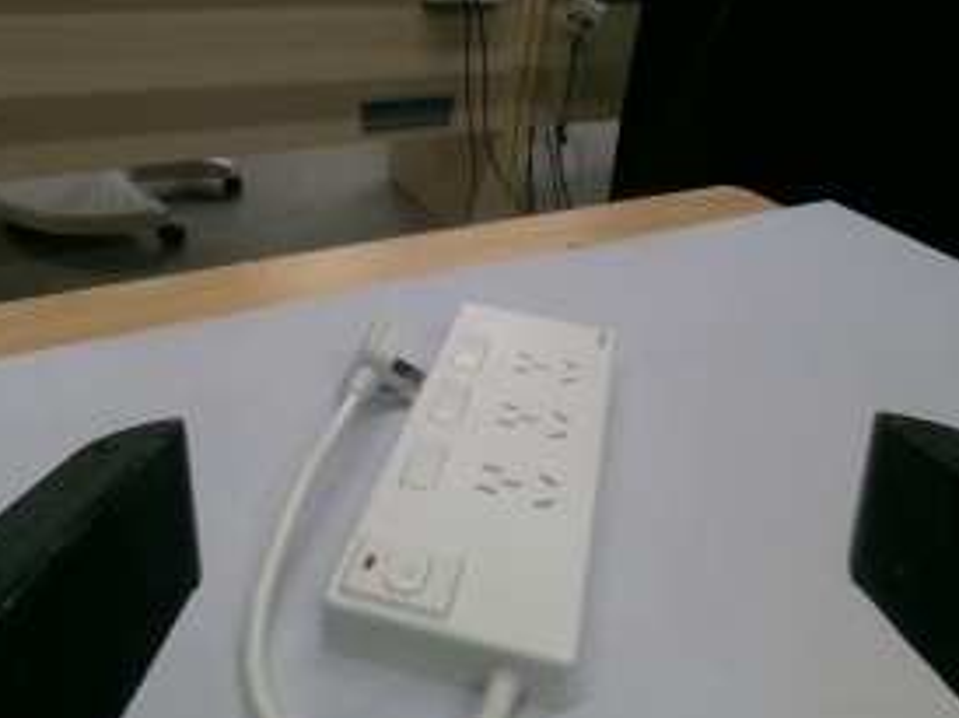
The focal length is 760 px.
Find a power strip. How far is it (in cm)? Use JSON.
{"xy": [453, 600], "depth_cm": 25.6}
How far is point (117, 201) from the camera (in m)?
1.70
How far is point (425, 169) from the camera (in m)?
1.97
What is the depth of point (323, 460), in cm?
31.2
